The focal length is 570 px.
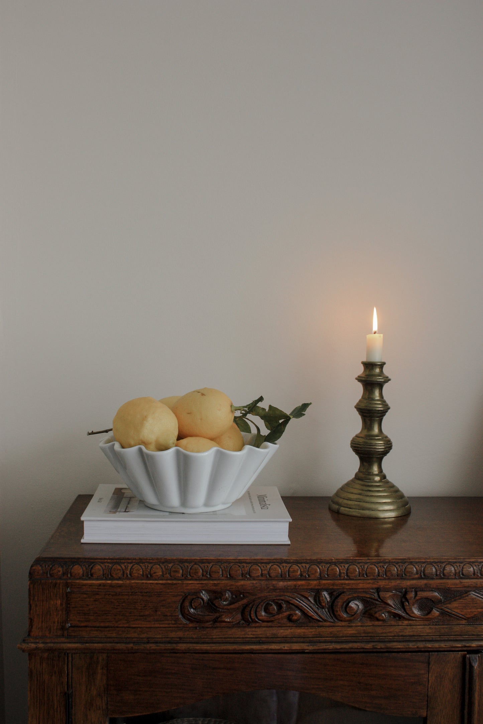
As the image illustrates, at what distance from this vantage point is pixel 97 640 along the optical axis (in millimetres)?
704

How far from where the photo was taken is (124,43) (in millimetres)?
1029

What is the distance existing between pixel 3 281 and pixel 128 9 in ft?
1.78

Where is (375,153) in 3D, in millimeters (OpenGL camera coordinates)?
(254, 396, -1075)

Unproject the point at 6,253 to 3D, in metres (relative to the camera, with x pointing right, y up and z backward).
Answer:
(-0.42, 0.20, -1.02)

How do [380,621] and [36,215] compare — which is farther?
[36,215]

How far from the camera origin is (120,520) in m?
0.76

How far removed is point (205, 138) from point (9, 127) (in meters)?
0.35

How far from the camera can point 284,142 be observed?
1.06m

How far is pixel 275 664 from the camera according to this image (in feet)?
2.37

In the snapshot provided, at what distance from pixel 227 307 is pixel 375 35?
58cm

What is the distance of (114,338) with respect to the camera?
105cm

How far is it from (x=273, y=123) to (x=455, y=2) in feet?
1.36

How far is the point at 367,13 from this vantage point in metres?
1.06

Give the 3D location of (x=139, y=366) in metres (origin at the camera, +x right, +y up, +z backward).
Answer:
(-0.19, -0.01, -1.05)

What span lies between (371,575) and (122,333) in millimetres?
598

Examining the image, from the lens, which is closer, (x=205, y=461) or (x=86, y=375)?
(x=205, y=461)

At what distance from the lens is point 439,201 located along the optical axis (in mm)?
1085

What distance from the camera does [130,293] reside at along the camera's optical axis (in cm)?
104

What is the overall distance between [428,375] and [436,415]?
0.26ft

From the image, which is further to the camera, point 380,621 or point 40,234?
point 40,234
